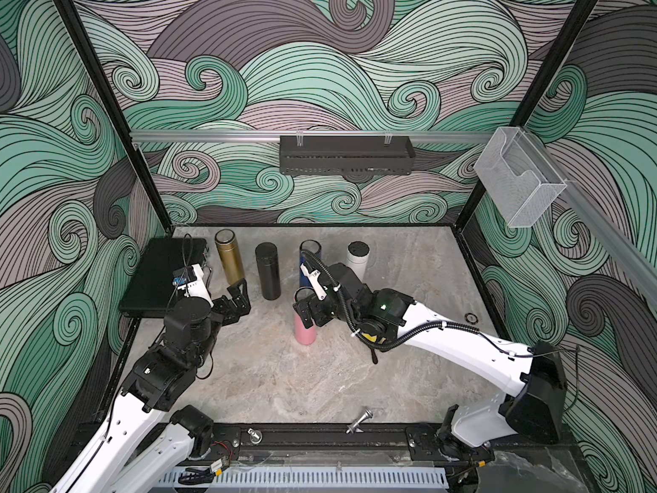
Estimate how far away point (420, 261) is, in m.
1.125
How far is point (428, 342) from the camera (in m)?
0.491
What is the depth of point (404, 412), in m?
0.800
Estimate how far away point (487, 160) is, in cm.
99.6
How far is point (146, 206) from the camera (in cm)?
112.6
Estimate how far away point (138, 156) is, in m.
1.015
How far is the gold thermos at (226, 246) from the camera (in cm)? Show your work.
Edge pixels: (221, 229), (232, 262)
True size ≈ 10.9 cm
Size in the image = √((232 - 221)² + (262 - 229)²) = 35 px
Focal length ≈ 310 px
Depth = focal length × true size / size in the image = 310 × 10.9 / 35 = 96.5 cm
